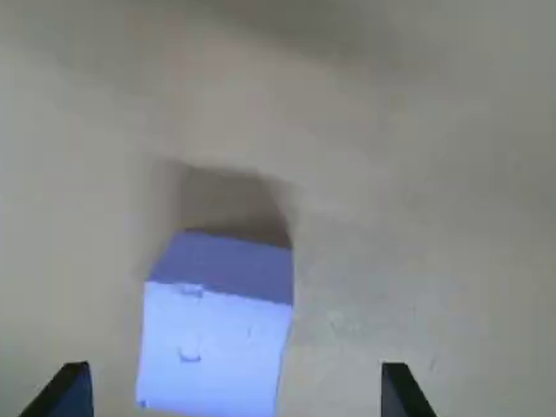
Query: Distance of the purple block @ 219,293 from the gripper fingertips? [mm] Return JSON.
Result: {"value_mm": 33}
